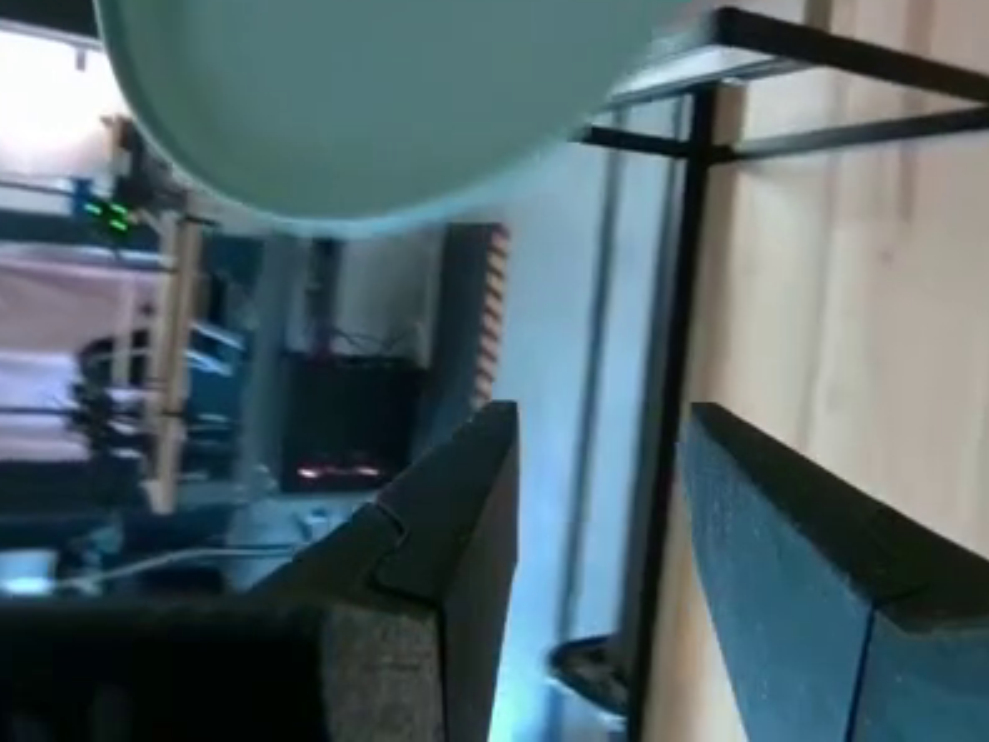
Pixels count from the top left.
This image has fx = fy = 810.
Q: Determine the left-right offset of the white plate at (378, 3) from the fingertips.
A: left: 5.4 centimetres
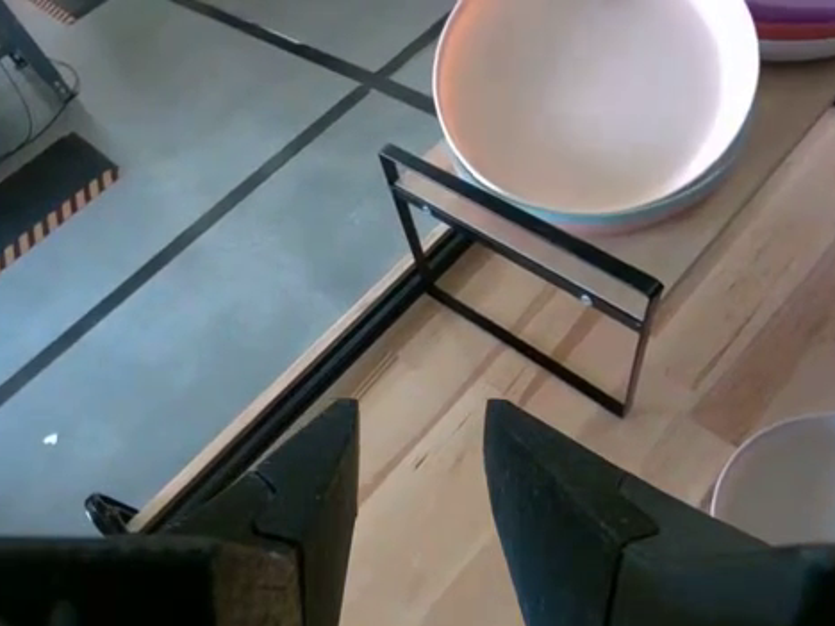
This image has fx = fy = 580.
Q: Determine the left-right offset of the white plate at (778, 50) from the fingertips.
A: right: 25.0 centimetres
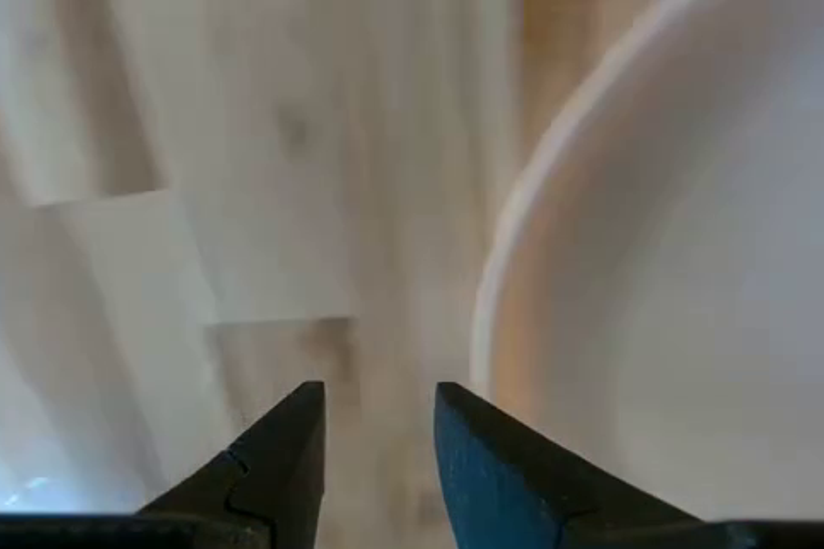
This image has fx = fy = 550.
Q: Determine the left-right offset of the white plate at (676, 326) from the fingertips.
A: right: 7.1 centimetres
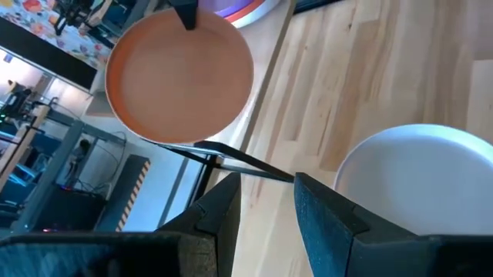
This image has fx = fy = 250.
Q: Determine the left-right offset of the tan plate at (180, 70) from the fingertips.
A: left: 10.2 centimetres
